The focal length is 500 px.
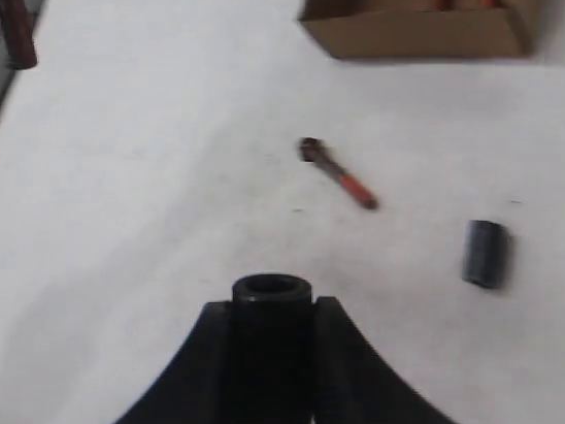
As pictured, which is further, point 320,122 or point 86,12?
point 86,12

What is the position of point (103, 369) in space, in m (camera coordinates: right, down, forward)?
(-0.149, 0.131, 0.428)

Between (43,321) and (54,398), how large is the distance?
0.077 m

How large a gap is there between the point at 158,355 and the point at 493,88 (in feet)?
1.006

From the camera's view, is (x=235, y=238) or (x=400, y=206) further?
(x=235, y=238)

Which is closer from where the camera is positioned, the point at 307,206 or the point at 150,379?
the point at 150,379

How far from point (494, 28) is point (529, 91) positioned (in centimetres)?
4.4

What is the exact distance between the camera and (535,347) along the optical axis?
0.866 feet

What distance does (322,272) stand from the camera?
0.343 meters

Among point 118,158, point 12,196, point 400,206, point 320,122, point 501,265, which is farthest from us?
point 12,196

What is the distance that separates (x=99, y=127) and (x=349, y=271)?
34.8cm

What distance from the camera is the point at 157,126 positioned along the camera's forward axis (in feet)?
1.609

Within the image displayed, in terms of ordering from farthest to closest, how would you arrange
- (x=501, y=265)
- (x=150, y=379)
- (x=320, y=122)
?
(x=320, y=122)
(x=501, y=265)
(x=150, y=379)

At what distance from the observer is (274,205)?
0.382 meters

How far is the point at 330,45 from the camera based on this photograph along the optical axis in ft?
1.250

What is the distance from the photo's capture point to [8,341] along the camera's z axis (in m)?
0.514

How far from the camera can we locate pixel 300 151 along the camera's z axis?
1.242 ft

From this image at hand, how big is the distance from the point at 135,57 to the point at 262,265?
1.023 feet

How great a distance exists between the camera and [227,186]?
0.415 metres

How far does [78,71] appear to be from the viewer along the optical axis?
605mm

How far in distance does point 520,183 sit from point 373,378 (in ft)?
0.792

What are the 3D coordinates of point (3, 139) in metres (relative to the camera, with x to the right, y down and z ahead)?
(-0.370, -0.096, 0.661)

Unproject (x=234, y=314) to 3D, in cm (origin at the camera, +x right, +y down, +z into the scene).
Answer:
(-1.0, 2.1, 10.8)
